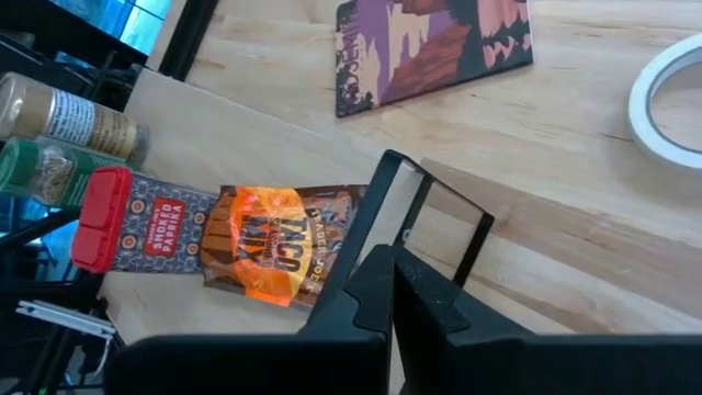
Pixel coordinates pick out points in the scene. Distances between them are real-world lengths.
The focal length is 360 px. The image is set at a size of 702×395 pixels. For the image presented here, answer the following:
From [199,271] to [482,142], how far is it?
268mm

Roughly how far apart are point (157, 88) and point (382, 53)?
254mm

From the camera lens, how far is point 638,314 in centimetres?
24.9

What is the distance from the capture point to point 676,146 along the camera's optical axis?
242mm

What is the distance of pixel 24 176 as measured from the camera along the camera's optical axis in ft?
0.848

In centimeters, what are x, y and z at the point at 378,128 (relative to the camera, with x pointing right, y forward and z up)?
(2.4, 40.0, 7.9)

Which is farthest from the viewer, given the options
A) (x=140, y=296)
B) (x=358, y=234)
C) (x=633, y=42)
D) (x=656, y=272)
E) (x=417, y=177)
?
(x=140, y=296)

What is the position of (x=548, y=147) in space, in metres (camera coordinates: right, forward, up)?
(0.164, 0.301, 0.044)

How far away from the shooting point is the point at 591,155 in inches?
11.17

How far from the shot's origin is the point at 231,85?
1.891ft

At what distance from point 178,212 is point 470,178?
0.816ft

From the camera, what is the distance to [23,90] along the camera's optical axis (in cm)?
28.8

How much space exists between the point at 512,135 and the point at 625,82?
0.091 meters

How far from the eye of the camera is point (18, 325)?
60.6cm

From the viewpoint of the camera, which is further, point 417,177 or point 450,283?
point 417,177

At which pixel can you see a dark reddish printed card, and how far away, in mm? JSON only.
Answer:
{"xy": [433, 49], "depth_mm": 376}

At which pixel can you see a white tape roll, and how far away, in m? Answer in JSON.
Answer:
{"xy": [669, 100], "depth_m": 0.262}

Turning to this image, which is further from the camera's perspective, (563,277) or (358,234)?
(563,277)

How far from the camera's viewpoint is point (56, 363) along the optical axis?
0.675 m
